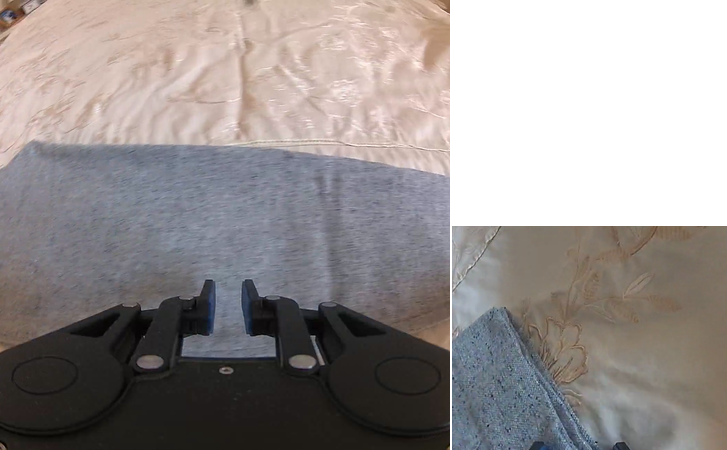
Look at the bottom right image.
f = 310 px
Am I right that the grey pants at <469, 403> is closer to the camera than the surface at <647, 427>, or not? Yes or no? No
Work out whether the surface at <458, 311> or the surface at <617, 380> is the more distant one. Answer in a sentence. I'd go with the surface at <458, 311>.
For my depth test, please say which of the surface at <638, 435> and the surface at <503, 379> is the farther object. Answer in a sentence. The surface at <503, 379> sits farther back.
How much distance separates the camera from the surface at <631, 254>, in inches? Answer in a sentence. That's 7.6 in.
